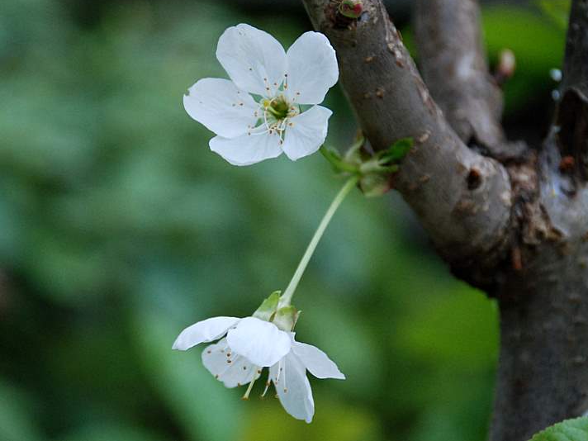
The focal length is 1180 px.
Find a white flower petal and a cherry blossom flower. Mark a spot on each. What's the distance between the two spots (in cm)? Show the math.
White flower petal: at (221, 106), depth ≈ 23.1 cm
Cherry blossom flower: at (261, 353), depth ≈ 21.6 cm
Gap across the image ≈ 4.7 cm
Depth gap = 23.1 − 21.6 = 1.5 cm
Total distance = √(gap across the image² + depth gap²) = √(4.7² + 1.5²) = 4.9 cm
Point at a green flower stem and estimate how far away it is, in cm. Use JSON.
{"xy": [316, 239], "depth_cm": 22.7}
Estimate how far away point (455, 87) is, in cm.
30.4
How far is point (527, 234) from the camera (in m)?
0.26
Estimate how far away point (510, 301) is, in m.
0.27
